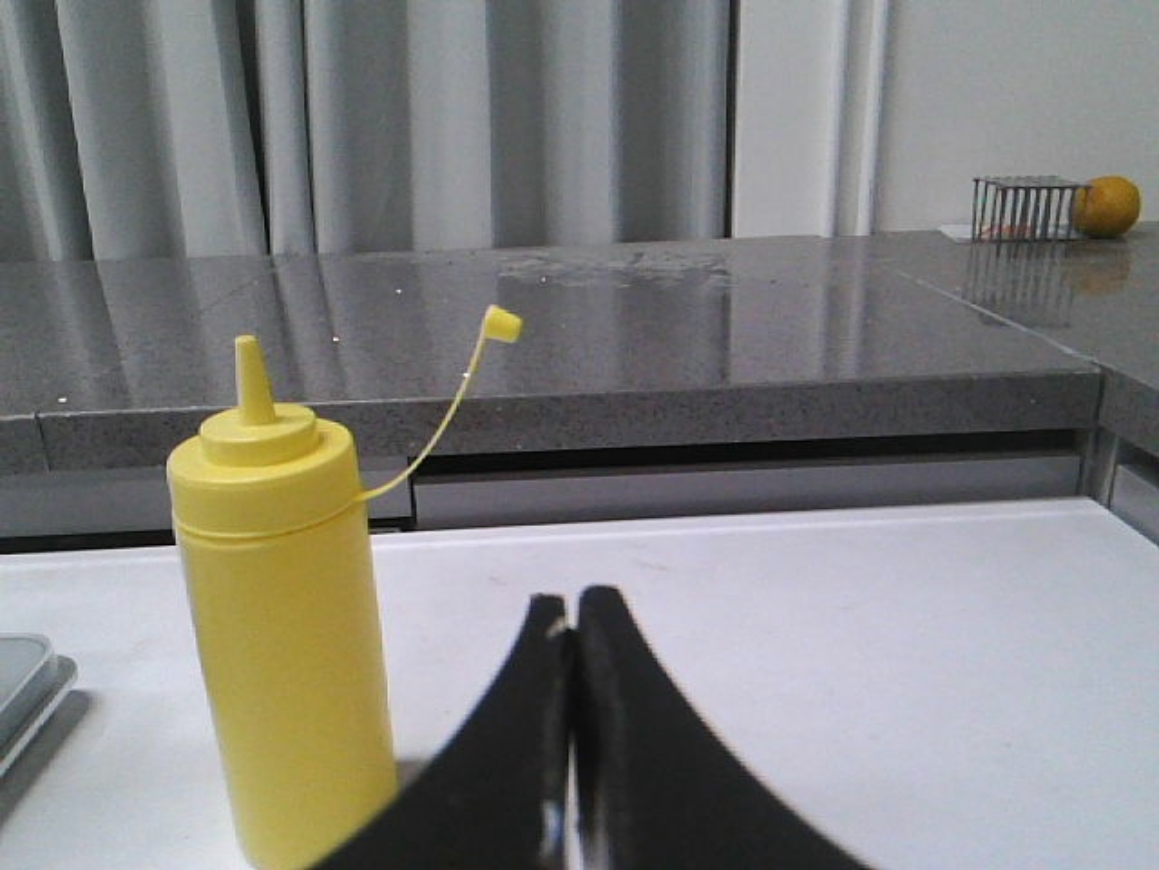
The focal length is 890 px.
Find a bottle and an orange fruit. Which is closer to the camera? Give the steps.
Bottle: at (267, 493), depth ≈ 28.7 cm
Orange fruit: at (1109, 207), depth ≈ 100.8 cm
Comparison: 28.7 < 100.8
Closer to the camera: bottle
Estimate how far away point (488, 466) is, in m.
0.621
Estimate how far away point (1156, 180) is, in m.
1.152
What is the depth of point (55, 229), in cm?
112.0
